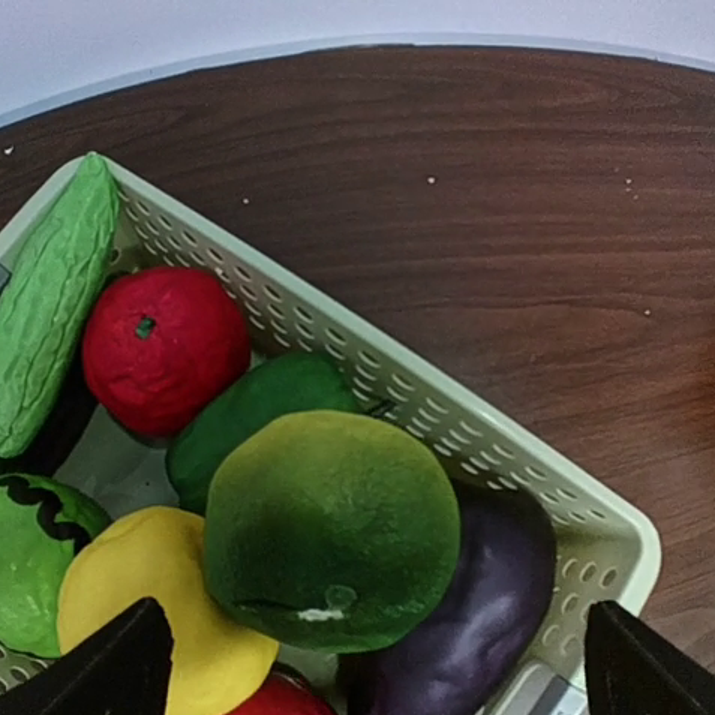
<question>Across the image, toward the yellow fruit near (147, 555), which way does the pale green basket near (607, 538) need to go? Left or right?</question>
<answer>left</answer>
<question>In the photo, does the purple eggplant near (441, 673) need to be moved right or left to come in line with the stationary gripper?</question>
<answer>left</answer>
<question>Which way, up or down in the image, would the pale green basket near (607, 538) have to slide to end up at the purple eggplant near (441, 673)?</question>
<answer>down</answer>
<question>Ignoring horizontal offset, is the purple eggplant near (441, 673) down or up from the yellow fruit near (147, 555) in the frame?</question>
<answer>down</answer>
